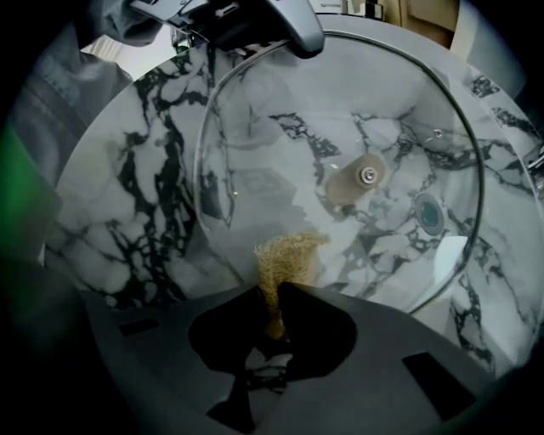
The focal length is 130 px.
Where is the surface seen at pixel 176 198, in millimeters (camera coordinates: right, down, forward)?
(-81, -18, 89)

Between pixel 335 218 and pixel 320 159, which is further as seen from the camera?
pixel 320 159

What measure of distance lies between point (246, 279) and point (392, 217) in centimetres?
18.5

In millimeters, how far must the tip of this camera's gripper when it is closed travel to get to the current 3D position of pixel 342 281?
78

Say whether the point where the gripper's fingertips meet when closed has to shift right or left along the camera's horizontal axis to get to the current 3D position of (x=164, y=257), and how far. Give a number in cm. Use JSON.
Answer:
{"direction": "left", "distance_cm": 7.8}

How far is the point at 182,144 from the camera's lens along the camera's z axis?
8.7 cm

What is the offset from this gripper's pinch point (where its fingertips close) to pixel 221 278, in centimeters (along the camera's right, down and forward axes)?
(-5.4, 1.4, 2.6)

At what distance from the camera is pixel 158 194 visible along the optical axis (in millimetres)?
73

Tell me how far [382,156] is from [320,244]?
16.0 centimetres

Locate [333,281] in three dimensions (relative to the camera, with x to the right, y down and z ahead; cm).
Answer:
(6.1, 6.4, 11.9)

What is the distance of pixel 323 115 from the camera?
18.9cm

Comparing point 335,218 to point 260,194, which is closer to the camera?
point 335,218

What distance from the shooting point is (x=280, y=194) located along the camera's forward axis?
0.523 feet

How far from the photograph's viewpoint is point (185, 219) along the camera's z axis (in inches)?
3.91

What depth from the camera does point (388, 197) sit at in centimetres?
12.8

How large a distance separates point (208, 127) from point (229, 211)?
0.10 m

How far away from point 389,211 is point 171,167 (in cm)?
22.6

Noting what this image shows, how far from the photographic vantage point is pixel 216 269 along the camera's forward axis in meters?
0.13

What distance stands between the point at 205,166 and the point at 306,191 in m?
0.12

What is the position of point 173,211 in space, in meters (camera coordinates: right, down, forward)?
(-0.081, -0.007, 0.087)

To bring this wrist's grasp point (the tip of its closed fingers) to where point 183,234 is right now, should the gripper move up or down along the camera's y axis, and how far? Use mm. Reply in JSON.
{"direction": "up", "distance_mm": 41}

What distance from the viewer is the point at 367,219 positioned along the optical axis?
0.13m

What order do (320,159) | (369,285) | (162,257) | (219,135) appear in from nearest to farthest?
(162,257), (369,285), (219,135), (320,159)

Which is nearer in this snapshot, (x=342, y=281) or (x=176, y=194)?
(x=176, y=194)

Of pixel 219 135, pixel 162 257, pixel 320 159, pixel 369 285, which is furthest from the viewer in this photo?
pixel 320 159

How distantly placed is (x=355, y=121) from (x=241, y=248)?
10.91 inches

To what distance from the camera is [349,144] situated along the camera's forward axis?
16.1cm
